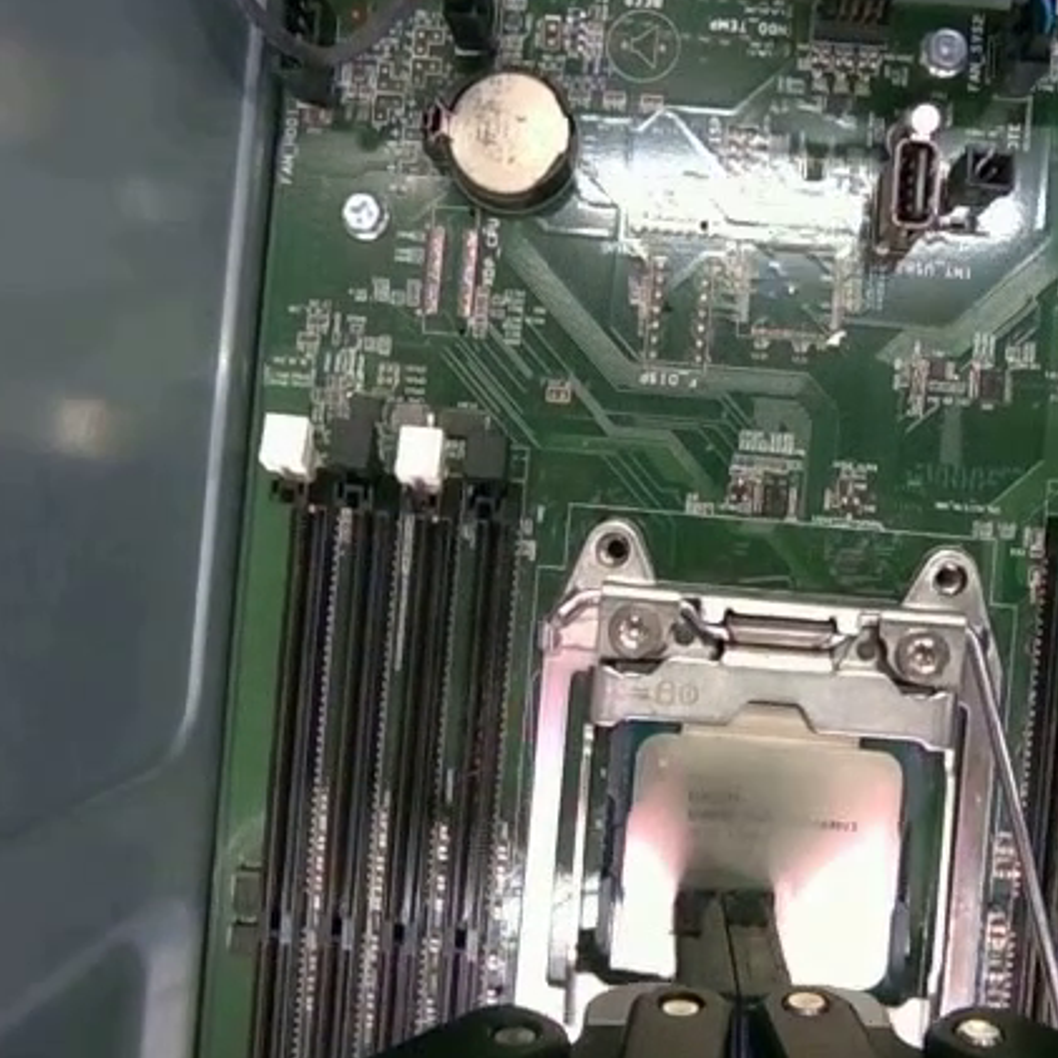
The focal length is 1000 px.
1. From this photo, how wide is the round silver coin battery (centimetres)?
About 2.4 centimetres
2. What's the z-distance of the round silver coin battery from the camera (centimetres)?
About 16.2 centimetres
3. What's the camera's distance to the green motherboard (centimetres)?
About 16.7 centimetres
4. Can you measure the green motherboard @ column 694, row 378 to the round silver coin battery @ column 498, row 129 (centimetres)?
About 5.2 centimetres
